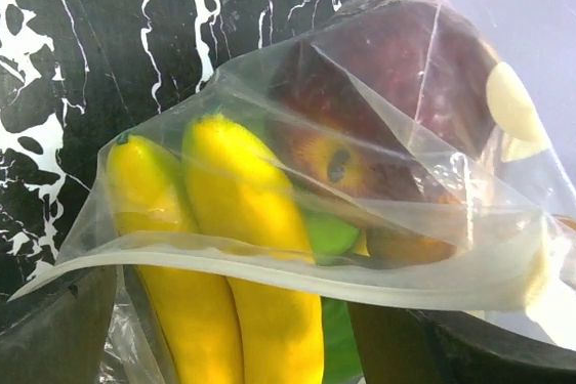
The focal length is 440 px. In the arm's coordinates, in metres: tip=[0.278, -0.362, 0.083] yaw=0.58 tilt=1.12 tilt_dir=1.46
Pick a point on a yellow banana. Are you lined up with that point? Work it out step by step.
Yellow banana: at (191, 294)
Going straight down, the gripper lands at: (104, 246)
Offset right in the picture ≈ -0.017 m (measured in the arm's xy plane; from this camera angle, the point appears right of the landing spot)
Offset up in the picture ≈ -0.006 m
Picture right, in the arm's axes = (cos(yaw), sin(yaw)) = (cos(0.58), sin(0.58)) = (0.836, 0.548)
Picture up, in the arm's axes = (-sin(yaw), cos(yaw)) = (-0.548, 0.836)
Move = offset right · picture right + offset up · picture up = -0.017 · (0.836, 0.548) + (-0.006) · (-0.548, 0.836) = (-0.011, -0.014) m
Target = tip + move = (0.278, -0.362) + (-0.011, -0.014) = (0.267, -0.376) m
Length of the move = √((-0.011)² + (-0.014)²) = 0.018 m
Lined up (within 0.02 m)? 0.018 < 0.02, so yes
